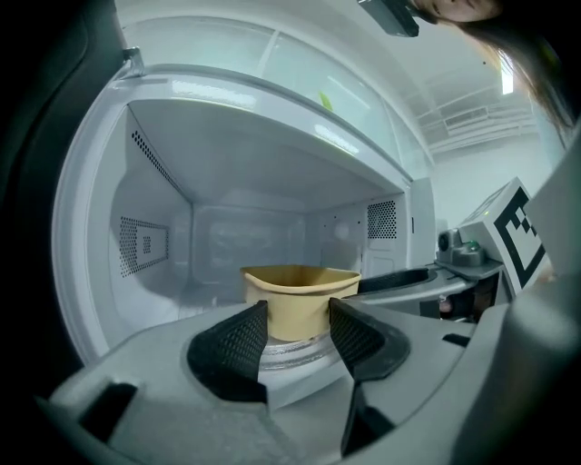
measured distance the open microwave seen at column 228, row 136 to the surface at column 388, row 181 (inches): 6
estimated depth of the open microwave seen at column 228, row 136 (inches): 3
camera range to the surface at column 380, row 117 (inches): 31
